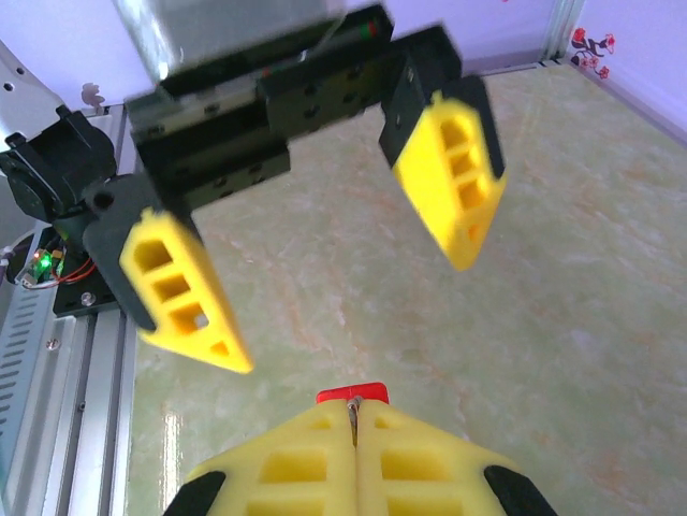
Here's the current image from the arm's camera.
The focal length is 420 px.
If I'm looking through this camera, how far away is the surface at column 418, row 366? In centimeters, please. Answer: 37 centimeters
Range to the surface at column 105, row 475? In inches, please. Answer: 12 inches
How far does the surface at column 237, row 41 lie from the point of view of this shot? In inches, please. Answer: 4 inches
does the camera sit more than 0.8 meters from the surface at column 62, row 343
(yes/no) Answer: no
